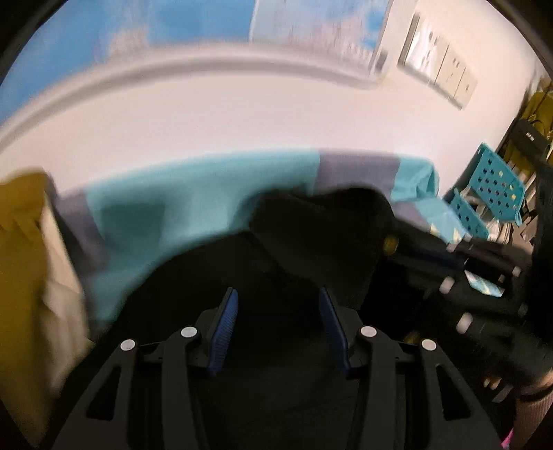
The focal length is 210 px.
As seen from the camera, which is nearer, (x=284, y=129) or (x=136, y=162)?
(x=136, y=162)

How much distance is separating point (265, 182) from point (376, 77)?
17.2 centimetres

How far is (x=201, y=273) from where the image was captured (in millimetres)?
154

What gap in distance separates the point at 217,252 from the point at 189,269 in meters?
0.027

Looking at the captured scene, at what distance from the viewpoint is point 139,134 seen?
131mm

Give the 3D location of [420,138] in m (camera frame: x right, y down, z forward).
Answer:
(0.236, -0.166, 0.264)

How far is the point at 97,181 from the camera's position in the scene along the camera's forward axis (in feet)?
0.442

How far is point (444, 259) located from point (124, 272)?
9.20 inches

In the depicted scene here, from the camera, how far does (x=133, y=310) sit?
12.6 centimetres

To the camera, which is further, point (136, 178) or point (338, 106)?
point (338, 106)

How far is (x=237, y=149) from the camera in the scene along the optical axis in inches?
7.29

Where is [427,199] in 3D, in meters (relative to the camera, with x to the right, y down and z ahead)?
(0.273, -0.072, 0.314)

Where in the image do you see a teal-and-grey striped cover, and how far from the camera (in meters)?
(194, 194), 0.181 meters

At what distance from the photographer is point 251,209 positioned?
0.703ft

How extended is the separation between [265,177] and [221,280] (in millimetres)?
109

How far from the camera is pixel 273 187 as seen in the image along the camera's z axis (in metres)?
0.215

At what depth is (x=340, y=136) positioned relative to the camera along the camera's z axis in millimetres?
217

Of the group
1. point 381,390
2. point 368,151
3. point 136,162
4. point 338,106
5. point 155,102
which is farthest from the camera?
point 368,151
